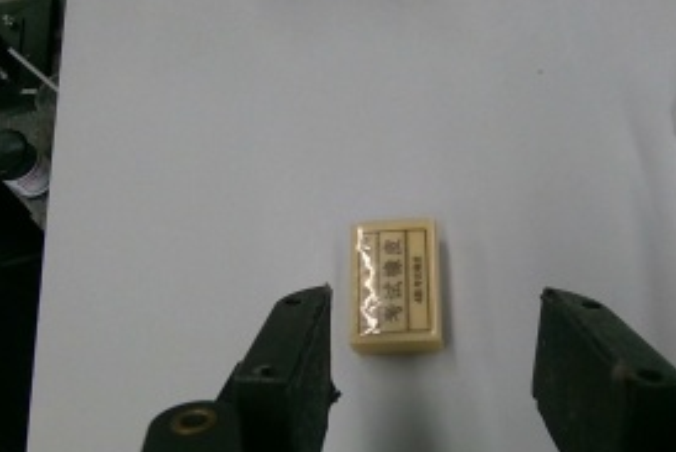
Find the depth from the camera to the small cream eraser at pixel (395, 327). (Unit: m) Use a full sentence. Seen from the camera, the small cream eraser at pixel (395, 327) lies at a depth of 0.130 meters.
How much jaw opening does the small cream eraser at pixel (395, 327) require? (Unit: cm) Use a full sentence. The span of the small cream eraser at pixel (395, 327) from edge to edge is 2.1 centimeters.
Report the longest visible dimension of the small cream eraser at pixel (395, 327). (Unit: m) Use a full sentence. The longest measurement of the small cream eraser at pixel (395, 327) is around 0.034 meters.
